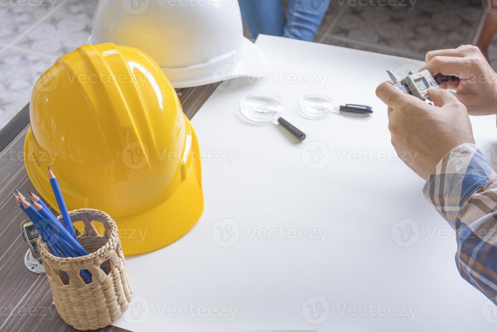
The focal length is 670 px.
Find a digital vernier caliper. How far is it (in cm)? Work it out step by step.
Position in the image: (421, 82)
Edges: (393, 84), (459, 78)
Size in pixels = √((459 − 393)² + (84 − 78)²) = 66 px
True size ≈ 9.0 cm
Distance from the camera = focal length × true size ÷ size in pixels = 670 × 9.0 ÷ 66 = 91.4 cm
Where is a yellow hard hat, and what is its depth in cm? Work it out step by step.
Position in the image: (116, 144)
Edges: (60, 58), (178, 238)
Size in pixels = √((178 − 60)² + (238 − 58)²) = 215 px
True size ≈ 26.5 cm
Distance from the camera = focal length × true size ÷ size in pixels = 670 × 26.5 ÷ 215 = 82.6 cm
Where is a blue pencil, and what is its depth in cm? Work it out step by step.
Position in the image: (61, 203)
Edges: (48, 166), (74, 238)
Size in pixels = √((74 − 48)² + (238 − 166)²) = 77 px
True size ≈ 8.3 cm
Distance from the camera = focal length × true size ÷ size in pixels = 670 × 8.3 ÷ 77 = 72.2 cm
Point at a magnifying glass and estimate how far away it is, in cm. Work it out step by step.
Position in the image: (327, 107)
Edges: (299, 105), (372, 109)
Size in pixels = √((372 − 299)² + (109 − 105)²) = 73 px
True size ≈ 11.5 cm
Distance from the camera = focal length × true size ÷ size in pixels = 670 × 11.5 ÷ 73 = 105.5 cm
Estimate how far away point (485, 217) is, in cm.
74.2
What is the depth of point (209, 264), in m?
0.841
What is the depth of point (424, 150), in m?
0.834
